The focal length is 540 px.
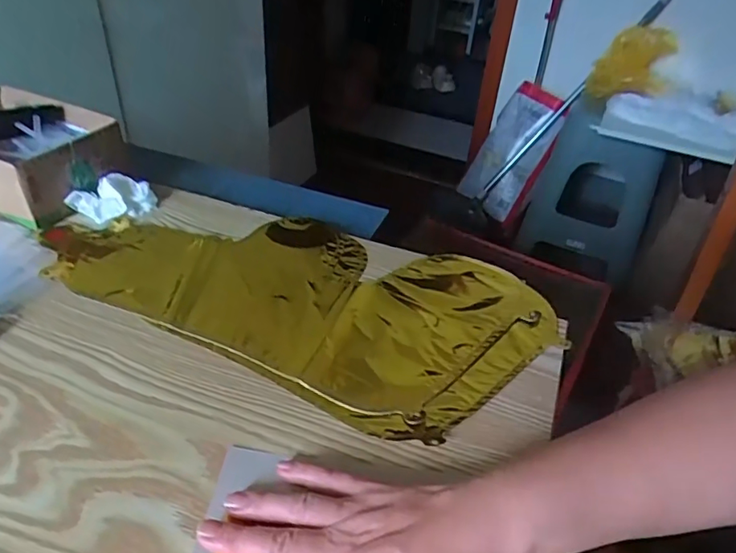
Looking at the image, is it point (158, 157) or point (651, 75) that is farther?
point (651, 75)

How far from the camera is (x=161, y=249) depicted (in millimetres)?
518

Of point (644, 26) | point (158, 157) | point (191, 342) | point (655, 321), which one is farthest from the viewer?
point (644, 26)

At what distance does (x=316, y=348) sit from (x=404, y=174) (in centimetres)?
236.1

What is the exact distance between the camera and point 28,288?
470 millimetres

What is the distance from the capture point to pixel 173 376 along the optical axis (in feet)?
1.31

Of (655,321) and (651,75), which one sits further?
(651,75)

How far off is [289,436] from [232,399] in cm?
5.4

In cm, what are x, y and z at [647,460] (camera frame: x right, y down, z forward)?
(14.8, 9.7, 28.7)

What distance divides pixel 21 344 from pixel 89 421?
10.7 centimetres

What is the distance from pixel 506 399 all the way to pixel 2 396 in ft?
1.17

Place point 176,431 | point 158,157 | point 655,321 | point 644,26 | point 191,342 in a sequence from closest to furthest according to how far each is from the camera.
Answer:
point 176,431 → point 191,342 → point 158,157 → point 655,321 → point 644,26

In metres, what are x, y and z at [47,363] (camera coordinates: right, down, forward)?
(-0.239, 0.065, 0.403)

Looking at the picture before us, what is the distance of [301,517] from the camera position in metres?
0.30

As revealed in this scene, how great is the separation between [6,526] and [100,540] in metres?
0.06

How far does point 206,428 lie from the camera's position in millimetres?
366

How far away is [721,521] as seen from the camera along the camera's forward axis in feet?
0.98

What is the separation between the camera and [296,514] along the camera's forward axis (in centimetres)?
30.3

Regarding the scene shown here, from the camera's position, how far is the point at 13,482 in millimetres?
329

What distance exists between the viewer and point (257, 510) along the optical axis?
310 millimetres

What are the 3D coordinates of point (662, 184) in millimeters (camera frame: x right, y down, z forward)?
(989, -309, 1823)

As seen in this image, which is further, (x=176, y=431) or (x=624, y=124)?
(x=624, y=124)

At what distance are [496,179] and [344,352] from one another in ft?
5.66
